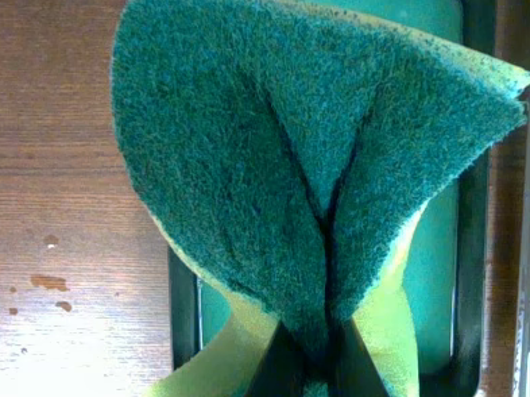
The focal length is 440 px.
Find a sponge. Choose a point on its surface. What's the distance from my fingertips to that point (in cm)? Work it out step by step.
Where the fingertips would meet: at (316, 340), depth ≈ 9.5 cm
Sponge: at (306, 115), depth ≈ 7.9 cm
Forward = object depth - fingertip depth = 7.9 - 9.5 = -1.6 cm
Right of the fingertips ≈ -0.2 cm
Down from the fingertips ≈ -4.6 cm
Straight-line distance = √(forward² + right² + down²) = √((-1.6)² + (-0.2)² + (-4.6)²) = 4.9 cm
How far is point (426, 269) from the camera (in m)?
0.294
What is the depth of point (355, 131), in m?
0.079
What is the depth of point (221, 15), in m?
0.075
